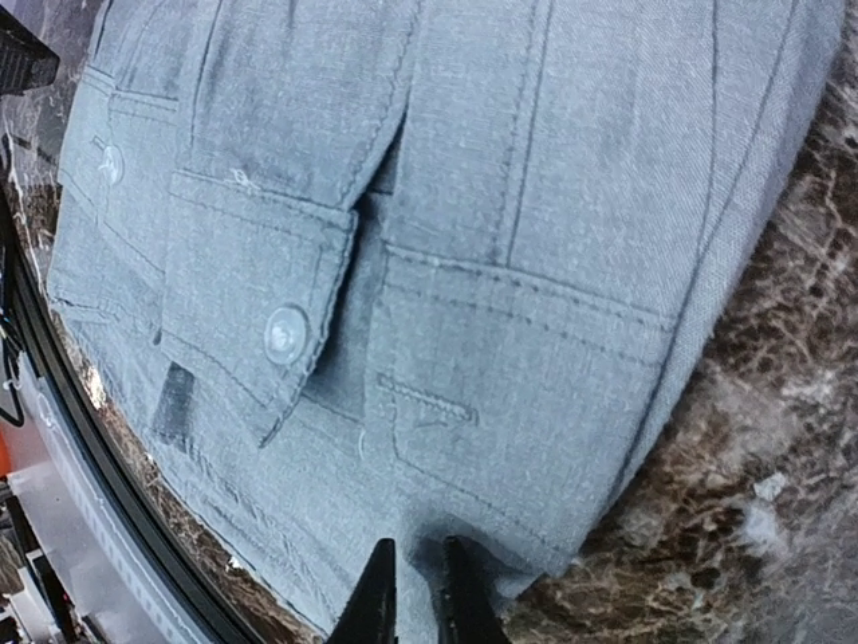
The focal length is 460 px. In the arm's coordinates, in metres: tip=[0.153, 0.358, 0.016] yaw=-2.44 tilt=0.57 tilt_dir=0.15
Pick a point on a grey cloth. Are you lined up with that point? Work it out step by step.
Grey cloth: pixel (492, 208)
Where the gripper would land: (430, 543)
Offset right in the picture: about 0.017 m
Offset up in the picture: about 0.072 m
Picture right, in the arm's axes = (cos(yaw), sin(yaw)) = (cos(-2.44), sin(-2.44)) = (-0.764, -0.645)
Picture up, in the arm's axes = (-sin(yaw), cos(yaw)) = (0.645, -0.764)
Move = offset right * picture right + offset up * picture up = 0.017 * (-0.764, -0.645) + 0.072 * (0.645, -0.764) = (0.033, -0.066) m
Goal = tip + move = (0.153, 0.358) + (0.033, -0.066) = (0.186, 0.292) m
Distance to move = sqrt(0.033^2 + (-0.066)^2) = 0.074 m
Lined up (within 0.02 m)? 0.074 >= 0.02, so no
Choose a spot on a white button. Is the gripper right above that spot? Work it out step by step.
White button: pixel (287, 329)
Where the gripper would land: (430, 543)
Offset right in the picture: about -0.026 m
Offset up in the picture: about 0.051 m
Picture right, in the arm's axes = (cos(yaw), sin(yaw)) = (cos(-2.44), sin(-2.44)) = (-0.764, -0.645)
Picture up, in the arm's axes = (-sin(yaw), cos(yaw)) = (0.645, -0.764)
Move = offset right * picture right + offset up * picture up = -0.026 * (-0.764, -0.645) + 0.051 * (0.645, -0.764) = (0.053, -0.022) m
Goal = tip + move = (0.153, 0.358) + (0.053, -0.022) = (0.206, 0.336) m
Distance to move = sqrt(0.053^2 + (-0.022)^2) = 0.057 m
Lined up (within 0.02 m)? 0.057 >= 0.02, so no
